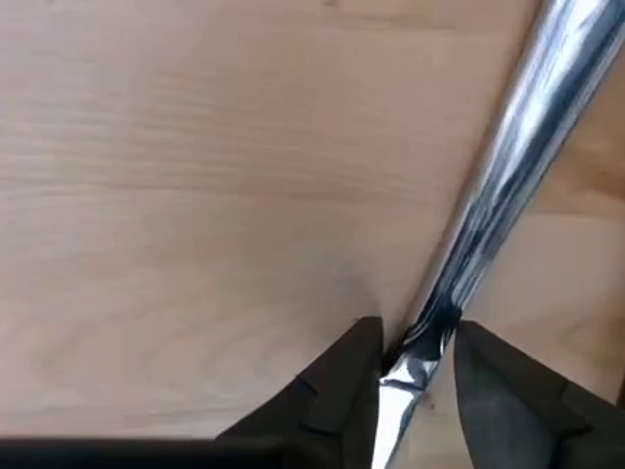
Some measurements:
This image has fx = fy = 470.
the shiny metal utensil handle located at (529, 137) in-plane TCP correction ... 22 mm to the right; 45 mm up
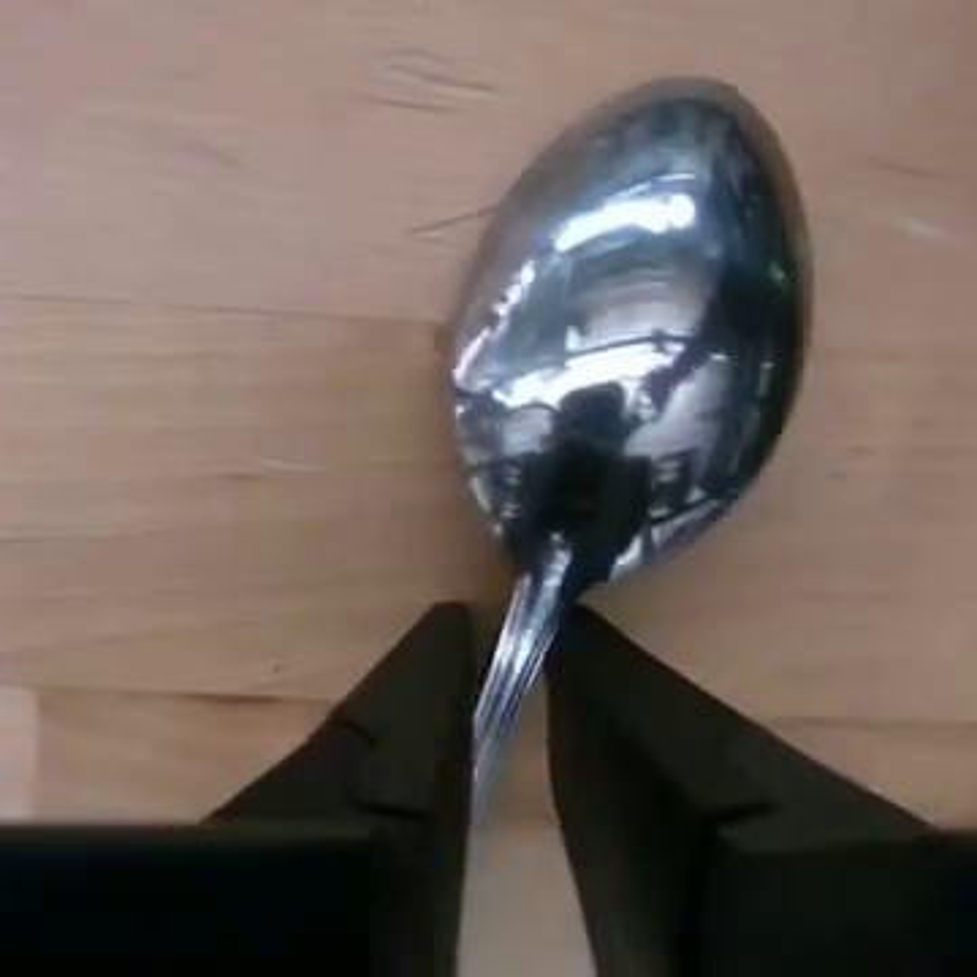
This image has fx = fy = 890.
the silver spoon located at (639, 302) in-plane TCP correction ... 11 mm to the right; 42 mm up
